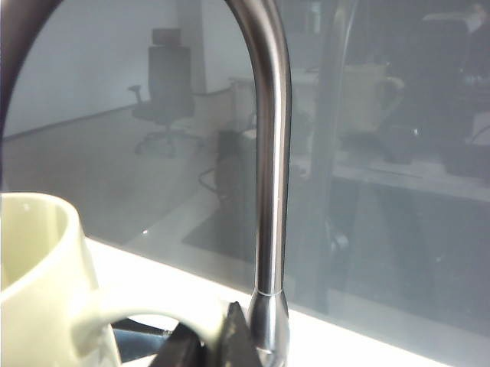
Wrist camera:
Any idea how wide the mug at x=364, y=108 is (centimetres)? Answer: 4.3
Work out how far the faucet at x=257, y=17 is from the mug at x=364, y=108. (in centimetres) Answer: 12.9
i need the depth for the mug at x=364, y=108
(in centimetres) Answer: 28.1
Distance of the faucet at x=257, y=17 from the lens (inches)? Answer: 7.6
